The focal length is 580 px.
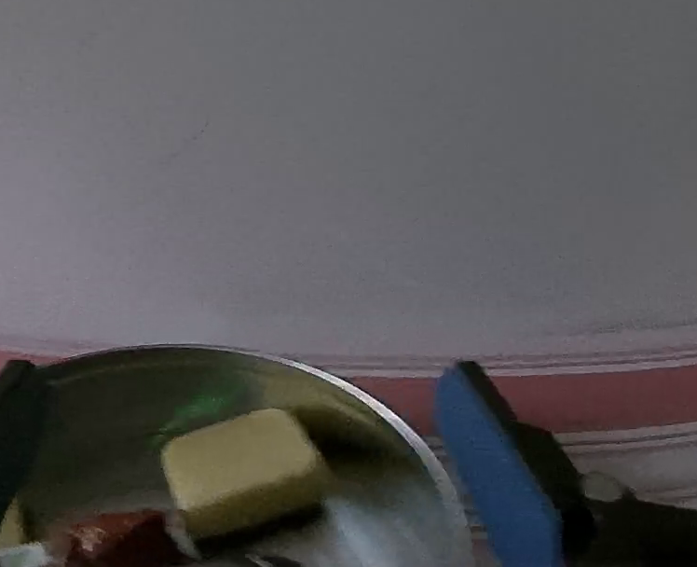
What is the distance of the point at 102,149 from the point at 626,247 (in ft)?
1.22

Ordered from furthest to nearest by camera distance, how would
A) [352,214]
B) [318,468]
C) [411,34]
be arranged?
[352,214], [411,34], [318,468]

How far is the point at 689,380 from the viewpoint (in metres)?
0.33

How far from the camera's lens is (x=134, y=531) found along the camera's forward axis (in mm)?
231

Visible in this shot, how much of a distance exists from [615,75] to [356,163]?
0.584ft

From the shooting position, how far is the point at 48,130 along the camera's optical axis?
35.4 centimetres

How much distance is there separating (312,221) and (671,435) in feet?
0.88

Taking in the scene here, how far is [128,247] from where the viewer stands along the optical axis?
395 millimetres

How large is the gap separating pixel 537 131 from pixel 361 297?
163 mm

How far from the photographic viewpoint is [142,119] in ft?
1.14

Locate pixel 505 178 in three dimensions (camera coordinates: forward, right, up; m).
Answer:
(0.351, 0.102, 0.064)

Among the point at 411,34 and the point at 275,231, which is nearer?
the point at 411,34

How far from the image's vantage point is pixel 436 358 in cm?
38.8

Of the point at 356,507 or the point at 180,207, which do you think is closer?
the point at 356,507

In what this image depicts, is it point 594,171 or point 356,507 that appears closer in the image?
point 356,507

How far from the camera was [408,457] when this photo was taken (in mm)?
227

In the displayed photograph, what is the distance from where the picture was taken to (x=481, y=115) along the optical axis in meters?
0.33

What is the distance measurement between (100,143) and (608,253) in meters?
0.36

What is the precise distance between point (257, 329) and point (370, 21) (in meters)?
0.23

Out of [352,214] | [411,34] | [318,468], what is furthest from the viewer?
[352,214]

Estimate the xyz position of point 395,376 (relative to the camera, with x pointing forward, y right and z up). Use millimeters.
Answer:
(371, 32, -61)

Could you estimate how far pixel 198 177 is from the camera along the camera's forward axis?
0.36 metres

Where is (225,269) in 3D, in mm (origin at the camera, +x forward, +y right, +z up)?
(397, -86, 9)
